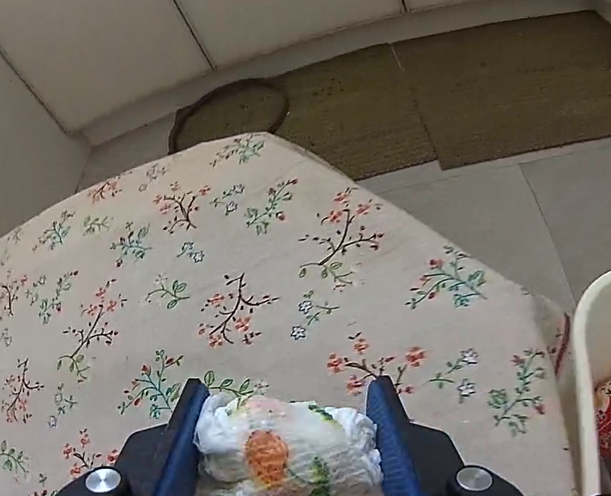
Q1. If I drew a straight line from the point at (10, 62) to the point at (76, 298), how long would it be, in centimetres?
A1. 78.5 centimetres

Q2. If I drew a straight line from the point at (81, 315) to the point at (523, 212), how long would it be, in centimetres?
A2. 54.0 centimetres

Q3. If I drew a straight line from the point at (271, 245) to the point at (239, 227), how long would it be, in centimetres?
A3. 3.2 centimetres

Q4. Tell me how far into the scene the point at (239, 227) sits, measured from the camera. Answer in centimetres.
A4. 34.4 centimetres

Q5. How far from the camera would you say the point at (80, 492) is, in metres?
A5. 0.066 metres

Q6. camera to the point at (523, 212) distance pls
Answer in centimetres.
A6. 58.0 centimetres

